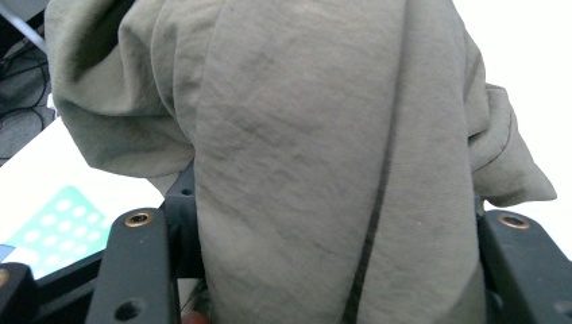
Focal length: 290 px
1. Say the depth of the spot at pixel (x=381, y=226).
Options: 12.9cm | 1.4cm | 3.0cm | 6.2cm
6.2cm
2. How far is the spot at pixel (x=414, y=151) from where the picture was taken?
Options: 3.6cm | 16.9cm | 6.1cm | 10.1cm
6.1cm
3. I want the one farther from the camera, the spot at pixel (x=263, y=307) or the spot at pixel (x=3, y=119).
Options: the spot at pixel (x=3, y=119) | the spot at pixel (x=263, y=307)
the spot at pixel (x=3, y=119)
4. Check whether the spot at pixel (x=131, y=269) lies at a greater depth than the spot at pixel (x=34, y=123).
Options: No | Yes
No
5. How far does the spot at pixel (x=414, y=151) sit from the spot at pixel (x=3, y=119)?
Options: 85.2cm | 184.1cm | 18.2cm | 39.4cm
184.1cm
